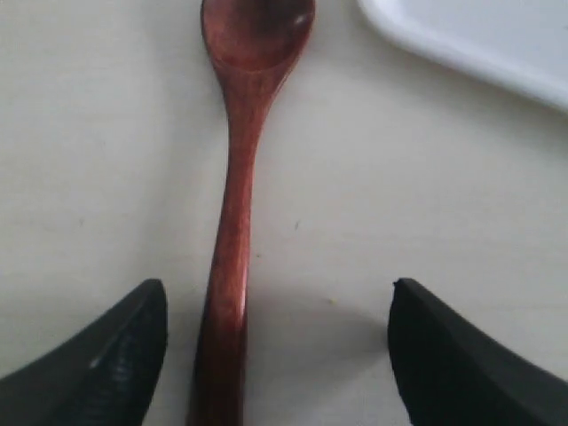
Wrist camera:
(1) Which is the more distant of the point at [201, 59] and the point at [398, 237]? Answer in a sentence.
Solution: The point at [201, 59] is further.
(2) Let me know the depth of the point at [121, 92]. (in m) Round it. Tell me briefly.
Solution: Close to 0.16 meters.
(3) Depth estimate for the point at [294, 405], please. (in m) Round it. Tell me briefly.
Solution: Roughly 0.12 meters from the viewpoint.
